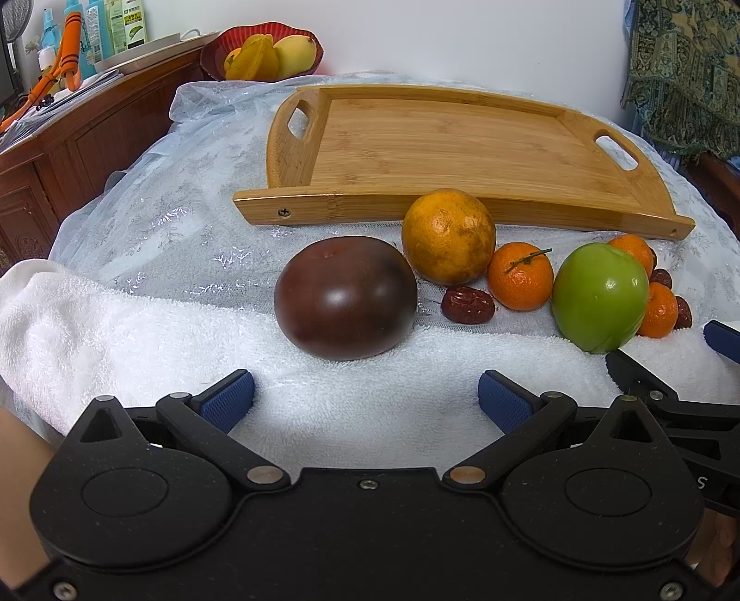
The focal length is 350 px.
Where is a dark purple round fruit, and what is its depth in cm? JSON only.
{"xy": [345, 295], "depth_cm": 13.8}
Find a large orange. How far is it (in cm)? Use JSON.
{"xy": [448, 232], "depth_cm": 16.9}
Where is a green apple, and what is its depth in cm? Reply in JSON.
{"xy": [602, 289], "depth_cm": 14.2}
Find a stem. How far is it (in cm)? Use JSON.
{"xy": [525, 259], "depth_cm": 17.2}
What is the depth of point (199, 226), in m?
0.229
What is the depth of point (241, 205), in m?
0.205
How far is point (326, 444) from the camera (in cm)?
12.9
